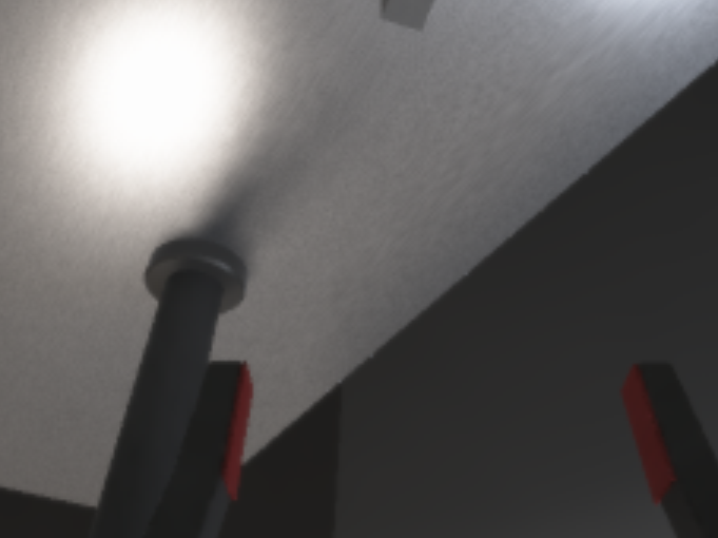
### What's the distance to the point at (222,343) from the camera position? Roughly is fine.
689 mm.

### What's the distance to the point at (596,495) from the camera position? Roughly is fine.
766 mm.

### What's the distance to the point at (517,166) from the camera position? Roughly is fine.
487 mm.

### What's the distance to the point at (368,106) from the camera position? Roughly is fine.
448 mm.

